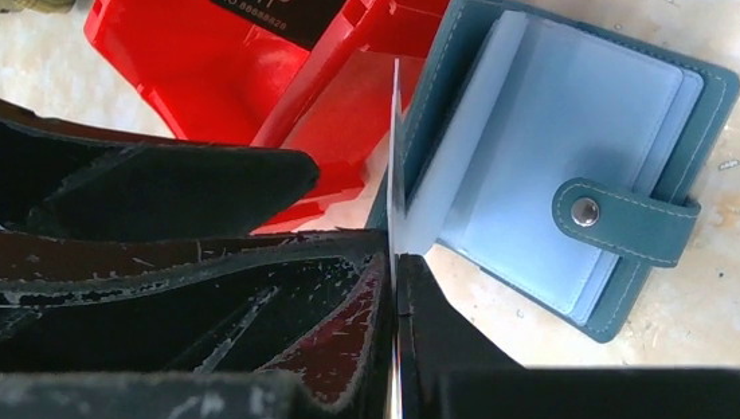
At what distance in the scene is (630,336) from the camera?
20.6 cm

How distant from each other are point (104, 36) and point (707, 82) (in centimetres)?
24.3

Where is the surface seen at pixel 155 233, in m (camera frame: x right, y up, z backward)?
(-0.062, -0.007, -0.176)

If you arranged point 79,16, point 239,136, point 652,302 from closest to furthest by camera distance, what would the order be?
point 652,302
point 239,136
point 79,16

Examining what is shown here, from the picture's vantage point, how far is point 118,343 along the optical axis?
0.382 feet

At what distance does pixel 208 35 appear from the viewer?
0.30 m

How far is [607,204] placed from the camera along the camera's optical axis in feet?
0.55

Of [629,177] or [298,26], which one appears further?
[298,26]

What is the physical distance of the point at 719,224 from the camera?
18.3cm

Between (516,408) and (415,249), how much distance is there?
151mm

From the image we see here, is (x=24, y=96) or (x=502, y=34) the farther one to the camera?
(x=24, y=96)

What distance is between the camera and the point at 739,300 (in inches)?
7.18

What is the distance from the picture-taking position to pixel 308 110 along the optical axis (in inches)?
7.60

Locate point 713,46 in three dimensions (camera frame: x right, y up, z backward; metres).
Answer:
(0.111, 0.053, -0.176)

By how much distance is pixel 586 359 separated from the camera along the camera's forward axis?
0.22 metres

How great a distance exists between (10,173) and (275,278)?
0.244 feet

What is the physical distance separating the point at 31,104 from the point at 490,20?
1.448ft

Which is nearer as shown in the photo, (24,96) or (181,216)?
(181,216)

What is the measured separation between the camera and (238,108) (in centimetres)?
31.1

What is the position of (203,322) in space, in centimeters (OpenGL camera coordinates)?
(-3.5, -2.4, -12.7)

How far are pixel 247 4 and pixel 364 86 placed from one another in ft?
0.17

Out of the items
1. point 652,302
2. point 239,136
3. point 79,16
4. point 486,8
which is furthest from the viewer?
point 79,16

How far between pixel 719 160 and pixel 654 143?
0.087ft
